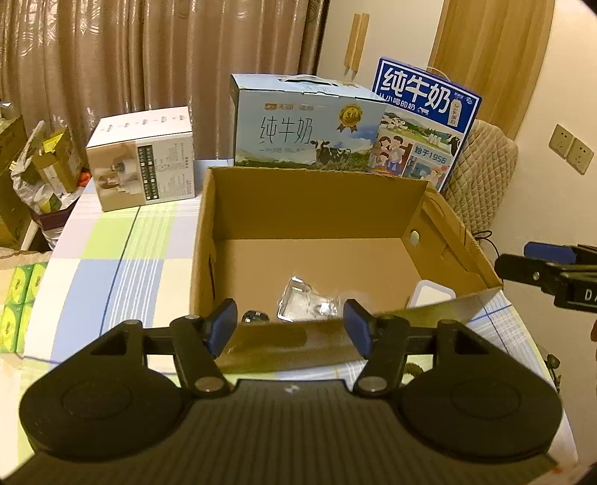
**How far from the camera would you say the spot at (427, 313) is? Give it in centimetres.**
~23.2 centimetres

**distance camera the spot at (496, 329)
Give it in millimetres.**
~350 millimetres

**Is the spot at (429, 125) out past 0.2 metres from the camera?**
Yes

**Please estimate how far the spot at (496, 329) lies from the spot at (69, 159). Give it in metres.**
~1.223 metres

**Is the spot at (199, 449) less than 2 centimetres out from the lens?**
No

